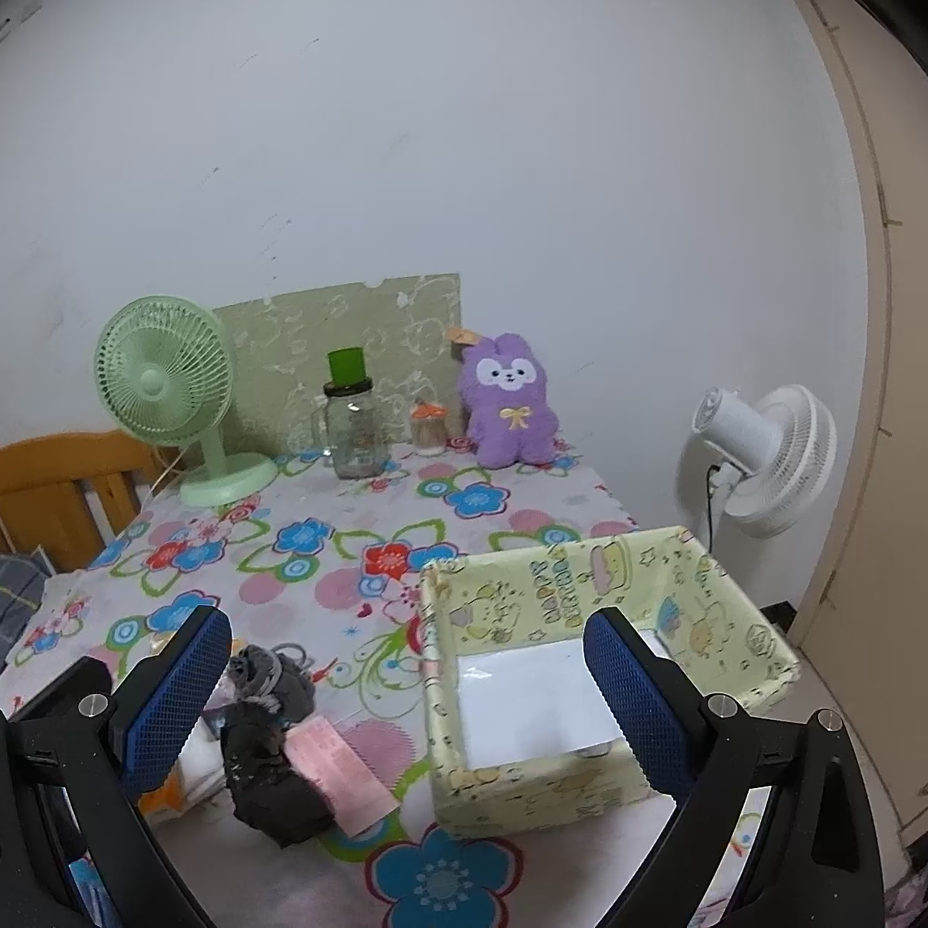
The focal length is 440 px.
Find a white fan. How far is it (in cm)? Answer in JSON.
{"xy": [778, 446], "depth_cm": 54.9}
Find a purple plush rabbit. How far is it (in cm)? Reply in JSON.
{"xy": [503, 378], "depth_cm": 63.2}
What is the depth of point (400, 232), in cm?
62.8
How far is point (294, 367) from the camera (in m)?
0.73
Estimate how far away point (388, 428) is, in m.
0.77
